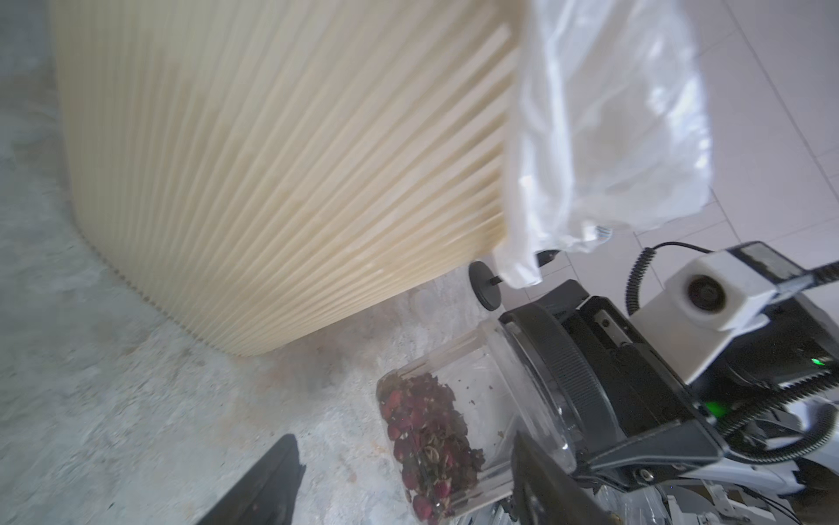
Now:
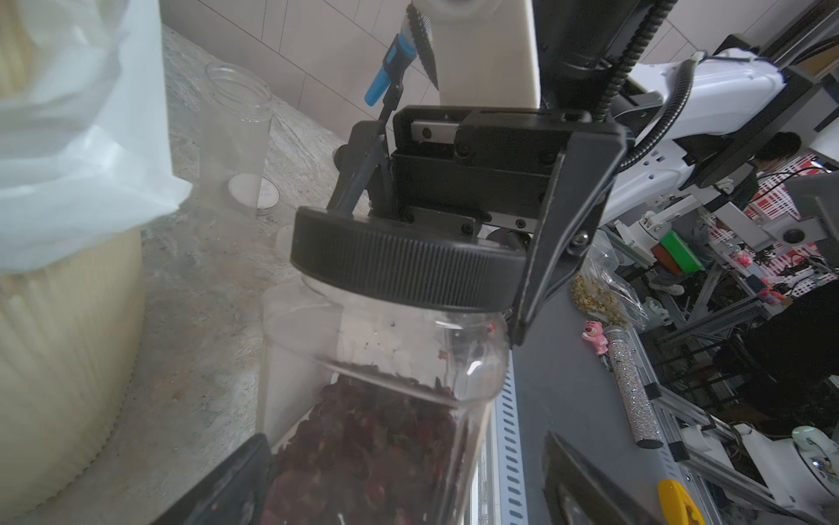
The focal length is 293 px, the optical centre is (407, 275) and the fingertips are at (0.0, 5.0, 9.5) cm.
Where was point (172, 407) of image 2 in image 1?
[313, 355]
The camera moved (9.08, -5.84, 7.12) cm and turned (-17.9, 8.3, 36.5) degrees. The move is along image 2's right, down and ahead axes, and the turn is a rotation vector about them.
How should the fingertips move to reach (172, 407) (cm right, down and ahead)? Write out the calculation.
In image 1: (313, 355)
Lens distortion: small
With the camera's turn undone = (313, 355) rotated by (17.9, -8.3, -36.5) degrees = (312, 321)
Shift in x = 312 - 172 = 140 px
Pixels from centre = 312 - 407 = -95 px
Depth = (focal length * move right - pixels from centre * move ahead) / shift = (293 * 9.08 - (-95) * 7.12) / 140 = (2660.44 - (-676.4)) / 140 = 3336.84 / 140 = 23.8 cm
Right of the camera ~ -19.0 cm
Down from the camera ~ 10.0 cm
From the fingertips = (right, down, depth) - fingertips = (-19.0, 10.0, 23.8) - (0.0, 5.0, 9.5) = (-19.0, 5.0, 14.3) cm
Between the fingers? no
